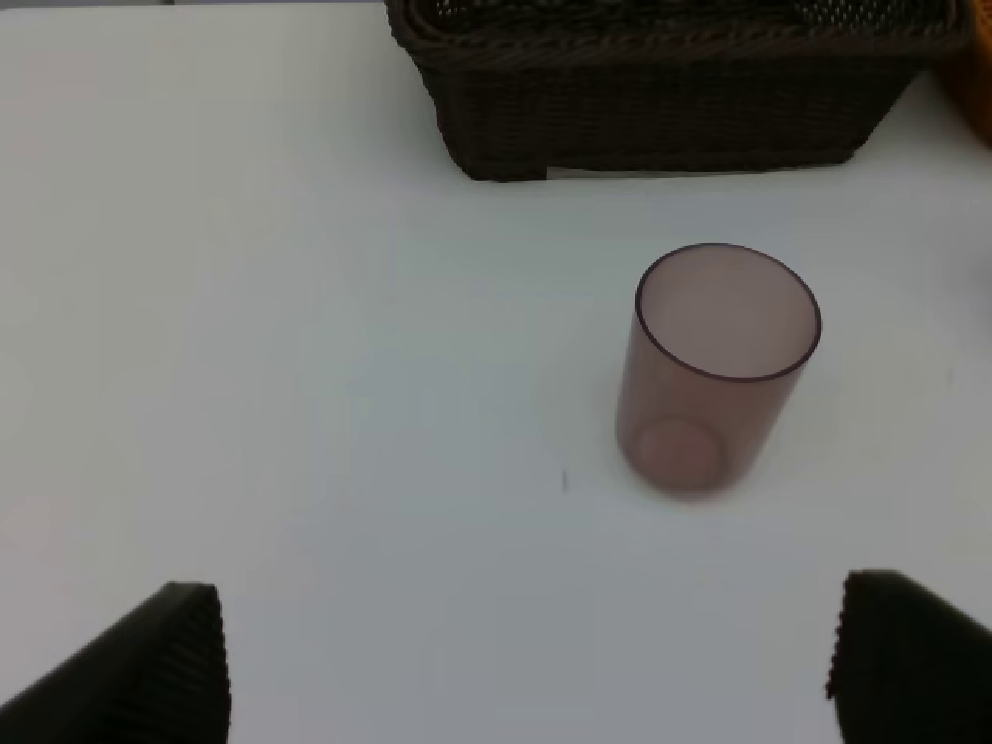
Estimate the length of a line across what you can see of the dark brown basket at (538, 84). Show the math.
Physical span ≈ 24.6 cm
Edge pixels: (428, 90), (901, 90)
Apparent span = 901 − 428 = 473 px
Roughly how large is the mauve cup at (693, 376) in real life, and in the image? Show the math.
Physical span ≈ 10.5 cm
Edge pixels: (641, 473), (761, 253)
Apparent span = √((761 − 641)² + (473 − 253)²) = 251 px
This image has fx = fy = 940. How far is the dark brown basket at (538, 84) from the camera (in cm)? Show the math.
Distance from the camera = focal length × physical span / apparent span = 940 × 24.6 / 473 = 48.9 cm
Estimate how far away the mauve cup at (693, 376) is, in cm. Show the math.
Distance from the camera = focal length × physical span / apparent span = 940 × 10.5 / 251 = 39.3 cm
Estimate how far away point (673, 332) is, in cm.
39.7
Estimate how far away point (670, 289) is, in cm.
37.5
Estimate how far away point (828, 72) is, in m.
0.476
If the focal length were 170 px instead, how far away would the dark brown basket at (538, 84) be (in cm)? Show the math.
Distance from the camera = focal length × physical span / apparent span = 170 × 24.6 / 473 = 8.8 cm
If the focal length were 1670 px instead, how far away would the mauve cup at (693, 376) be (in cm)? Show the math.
Distance from the camera = focal length × physical span / apparent span = 1670 × 10.5 / 251 = 69.9 cm
